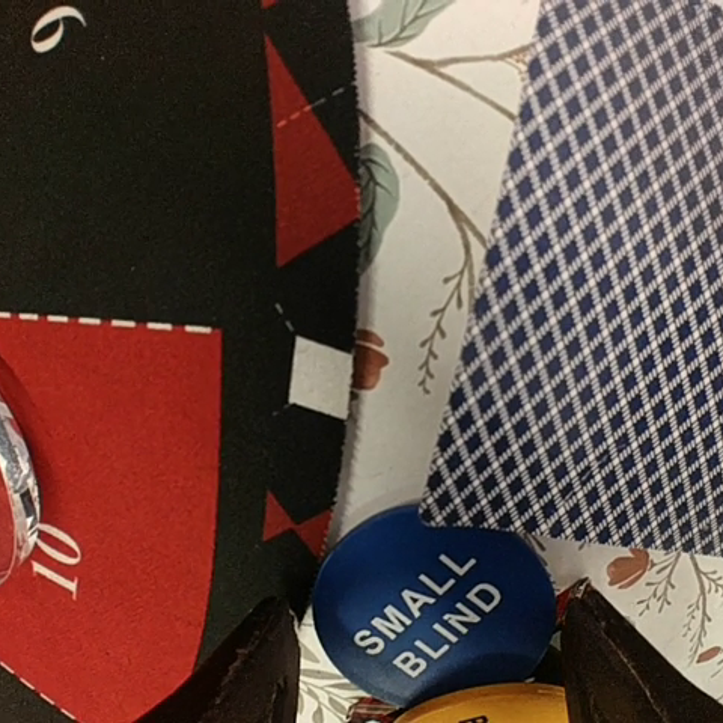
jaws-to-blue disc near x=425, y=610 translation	0.001 m left, 0.005 m up and 0.001 m back
